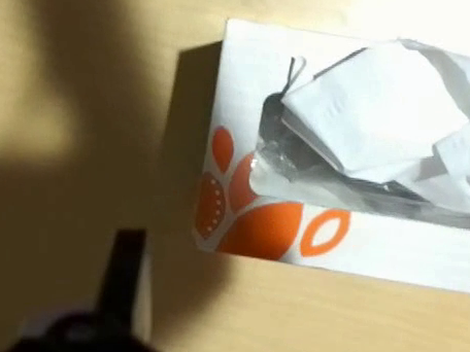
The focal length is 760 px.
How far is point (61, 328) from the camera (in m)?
0.115
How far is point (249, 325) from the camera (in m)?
0.520
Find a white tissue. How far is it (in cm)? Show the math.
Pixel: (412, 115)
Edge pixels: (401, 184), (445, 52)
Size in the image = √((445 − 401)² + (184 − 52)²) = 139 px
Physical size ≈ 6.4 cm
Depth = focal length × physical size / size in the image = 760 × 6.4 / 139 = 35.0 cm
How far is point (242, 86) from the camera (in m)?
0.380
